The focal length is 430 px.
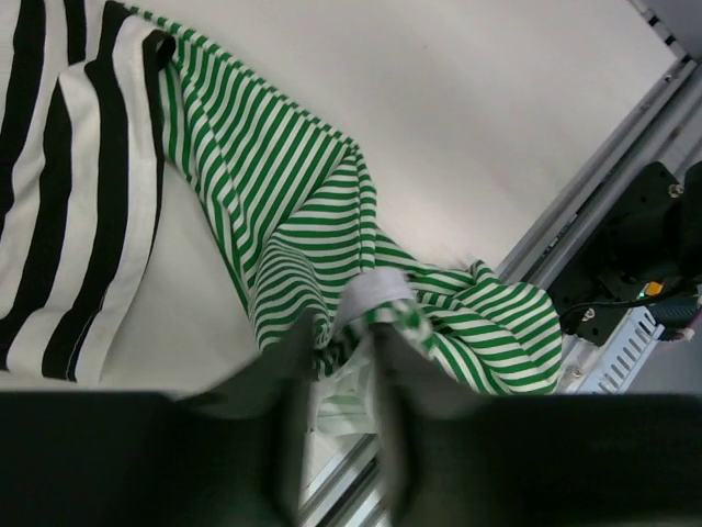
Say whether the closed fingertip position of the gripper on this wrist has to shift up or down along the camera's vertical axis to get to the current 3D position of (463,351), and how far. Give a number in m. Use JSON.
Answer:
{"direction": "down", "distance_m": 0.038}

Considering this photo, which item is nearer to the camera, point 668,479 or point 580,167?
point 668,479

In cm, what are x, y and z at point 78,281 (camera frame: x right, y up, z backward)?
(-19.0, -1.0, -29.4)

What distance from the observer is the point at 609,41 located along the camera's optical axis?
454 mm

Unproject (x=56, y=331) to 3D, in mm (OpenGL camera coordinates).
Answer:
(-190, -41, -271)

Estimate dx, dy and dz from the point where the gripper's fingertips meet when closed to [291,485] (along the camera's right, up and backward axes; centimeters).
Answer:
(-1.1, -2.7, 5.9)

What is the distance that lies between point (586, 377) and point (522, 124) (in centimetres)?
24.2

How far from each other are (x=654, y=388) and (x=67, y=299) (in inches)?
19.80

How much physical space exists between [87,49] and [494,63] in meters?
0.344

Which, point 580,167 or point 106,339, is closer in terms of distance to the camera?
point 106,339

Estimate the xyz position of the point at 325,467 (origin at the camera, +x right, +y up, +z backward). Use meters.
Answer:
(-0.021, -0.149, -0.319)

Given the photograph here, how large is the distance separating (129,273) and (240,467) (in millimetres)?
289

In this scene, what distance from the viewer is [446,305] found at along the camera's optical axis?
299mm

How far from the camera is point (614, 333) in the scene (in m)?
0.398

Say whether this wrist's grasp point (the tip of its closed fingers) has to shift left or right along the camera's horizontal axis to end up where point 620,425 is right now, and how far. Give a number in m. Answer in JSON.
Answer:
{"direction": "right", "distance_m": 0.023}

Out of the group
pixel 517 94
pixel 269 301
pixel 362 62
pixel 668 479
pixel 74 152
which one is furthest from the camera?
pixel 517 94

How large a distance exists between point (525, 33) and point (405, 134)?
0.598ft

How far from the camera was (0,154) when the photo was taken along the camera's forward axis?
28.2 cm

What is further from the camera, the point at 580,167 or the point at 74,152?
the point at 580,167

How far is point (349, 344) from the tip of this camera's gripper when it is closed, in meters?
0.019

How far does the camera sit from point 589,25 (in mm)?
450

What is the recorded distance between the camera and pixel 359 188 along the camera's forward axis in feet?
1.007

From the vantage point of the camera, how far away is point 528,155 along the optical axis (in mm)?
405

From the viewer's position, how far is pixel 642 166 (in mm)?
435

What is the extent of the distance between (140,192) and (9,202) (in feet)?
0.266

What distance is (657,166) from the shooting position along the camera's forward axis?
429 mm

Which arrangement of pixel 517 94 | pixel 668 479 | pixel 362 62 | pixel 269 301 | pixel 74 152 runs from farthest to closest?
1. pixel 517 94
2. pixel 362 62
3. pixel 74 152
4. pixel 269 301
5. pixel 668 479
